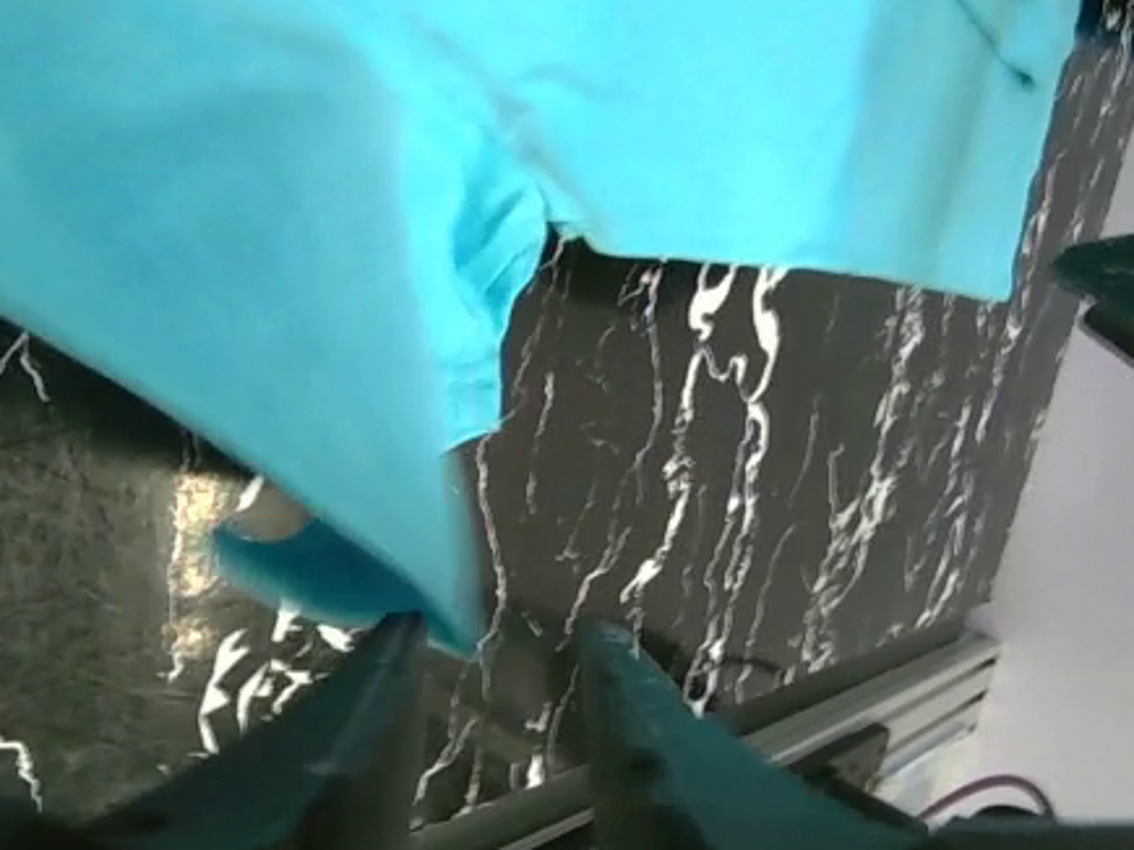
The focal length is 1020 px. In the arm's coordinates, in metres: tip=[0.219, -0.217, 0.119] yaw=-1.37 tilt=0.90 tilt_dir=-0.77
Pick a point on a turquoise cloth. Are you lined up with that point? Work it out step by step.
Turquoise cloth: at (246, 136)
Spot straight below the gripper: (137, 455)
Error right in the picture ≈ 0.020 m
Error up in the picture ≈ 0.066 m
Picture right, in the arm's axes = (cos(yaw), sin(yaw)) = (cos(-1.37), sin(-1.37)) = (0.199, -0.980)
Picture up, in the arm's axes = (-sin(yaw), cos(yaw)) = (0.980, 0.199)
Move = error right × picture right + error up × picture up = 0.020 × (0.199, -0.980) + 0.066 × (0.980, 0.199) = (0.069, -0.006) m
Goal = tip + move = (0.219, -0.217) + (0.069, -0.006) = (0.288, -0.223) m
Distance to move = √(0.069² + (-0.006)²) = 0.069 m
Lined up (within 0.02 m)? 0.069 ≥ 0.02, so no
